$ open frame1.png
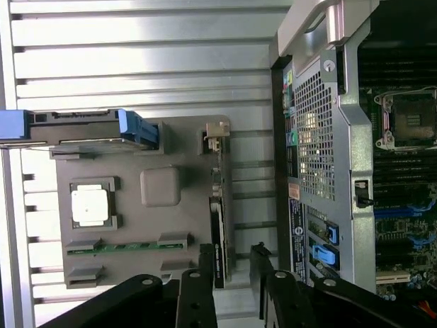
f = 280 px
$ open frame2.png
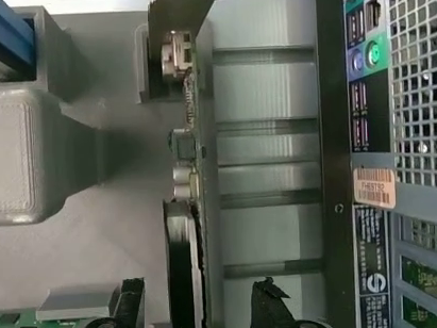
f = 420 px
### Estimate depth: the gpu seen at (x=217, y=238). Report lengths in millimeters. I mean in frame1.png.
282 mm

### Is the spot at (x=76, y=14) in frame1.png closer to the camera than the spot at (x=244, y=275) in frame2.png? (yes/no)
No

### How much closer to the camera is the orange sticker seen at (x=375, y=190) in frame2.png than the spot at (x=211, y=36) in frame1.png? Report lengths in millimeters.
155 mm

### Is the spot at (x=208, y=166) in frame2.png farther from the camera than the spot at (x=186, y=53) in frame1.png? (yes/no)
No

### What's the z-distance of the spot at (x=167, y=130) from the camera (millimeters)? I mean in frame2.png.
228 mm

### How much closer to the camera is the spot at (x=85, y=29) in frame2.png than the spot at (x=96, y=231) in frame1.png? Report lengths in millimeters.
130 mm

